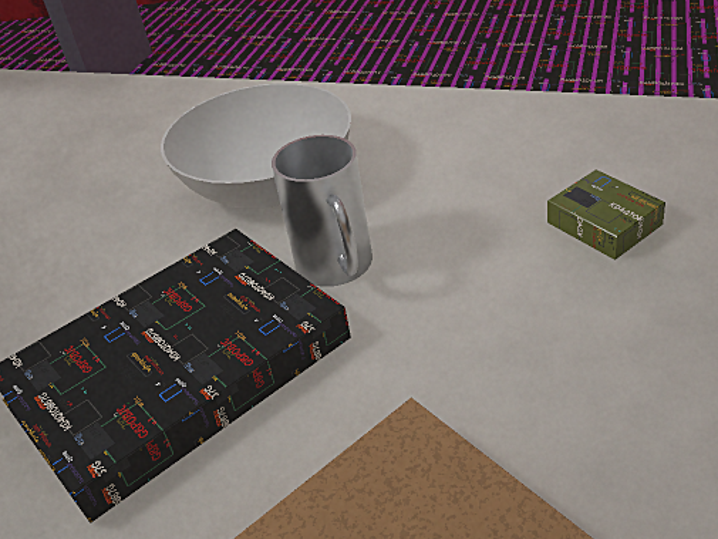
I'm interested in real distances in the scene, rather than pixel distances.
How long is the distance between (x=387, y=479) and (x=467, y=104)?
1.790ft

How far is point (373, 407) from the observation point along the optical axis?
2.035 feet

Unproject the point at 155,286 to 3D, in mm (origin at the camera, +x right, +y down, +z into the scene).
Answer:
(-173, 14, 709)

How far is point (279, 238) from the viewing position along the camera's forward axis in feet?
2.61

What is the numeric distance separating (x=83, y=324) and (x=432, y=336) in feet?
0.94

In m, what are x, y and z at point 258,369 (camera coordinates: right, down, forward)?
(-0.075, 0.074, 0.622)

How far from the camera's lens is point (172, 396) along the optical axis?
0.61 metres

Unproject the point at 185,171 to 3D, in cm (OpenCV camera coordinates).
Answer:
(-17.8, -10.2, 84.6)

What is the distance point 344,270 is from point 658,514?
1.029 feet

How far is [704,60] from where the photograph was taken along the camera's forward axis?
2442mm

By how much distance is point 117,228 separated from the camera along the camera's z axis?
0.84 meters

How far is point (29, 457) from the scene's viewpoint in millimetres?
632

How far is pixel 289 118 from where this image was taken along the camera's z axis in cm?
90.8

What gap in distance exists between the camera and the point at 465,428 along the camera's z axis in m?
0.59

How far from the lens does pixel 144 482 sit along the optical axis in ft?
1.96
